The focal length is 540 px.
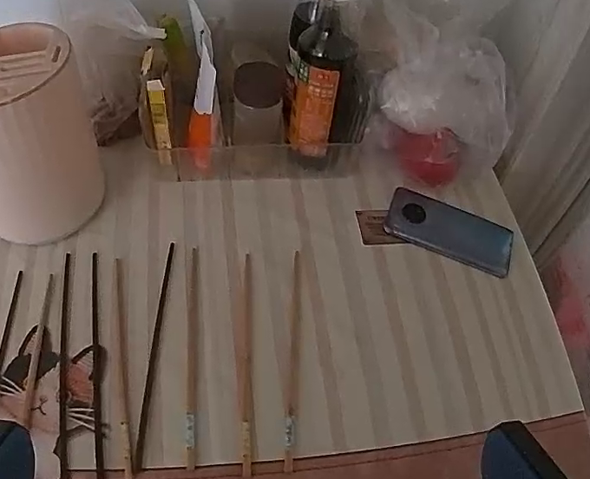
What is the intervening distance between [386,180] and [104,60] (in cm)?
36.1

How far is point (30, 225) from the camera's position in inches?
19.79

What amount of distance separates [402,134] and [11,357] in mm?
472

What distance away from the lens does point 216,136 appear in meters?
0.568

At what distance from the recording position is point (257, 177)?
0.619m

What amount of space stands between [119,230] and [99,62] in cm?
19.7

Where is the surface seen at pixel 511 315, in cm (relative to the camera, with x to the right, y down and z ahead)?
(23.9, 8.1, 55.0)

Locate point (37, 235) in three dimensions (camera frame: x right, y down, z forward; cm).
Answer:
(-26.9, -0.7, 51.6)

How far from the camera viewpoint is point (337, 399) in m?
0.475

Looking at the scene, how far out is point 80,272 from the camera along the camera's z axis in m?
0.519

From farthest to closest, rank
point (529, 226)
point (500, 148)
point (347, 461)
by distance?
point (529, 226) → point (500, 148) → point (347, 461)

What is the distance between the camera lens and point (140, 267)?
53.1 cm

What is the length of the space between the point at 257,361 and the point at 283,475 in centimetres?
11.1

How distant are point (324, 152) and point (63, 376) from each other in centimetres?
37.0

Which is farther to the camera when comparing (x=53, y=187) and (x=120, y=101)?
(x=120, y=101)

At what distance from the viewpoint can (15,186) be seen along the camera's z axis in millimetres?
456

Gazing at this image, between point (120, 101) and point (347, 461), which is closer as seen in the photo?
point (347, 461)

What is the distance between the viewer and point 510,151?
0.680m

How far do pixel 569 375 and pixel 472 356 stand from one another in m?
0.121

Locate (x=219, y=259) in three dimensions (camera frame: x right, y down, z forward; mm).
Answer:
(-77, 21, 549)

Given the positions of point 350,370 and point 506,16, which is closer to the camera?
point 350,370

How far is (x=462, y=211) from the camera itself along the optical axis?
0.619 meters

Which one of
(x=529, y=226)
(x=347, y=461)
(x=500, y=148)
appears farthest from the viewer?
(x=529, y=226)
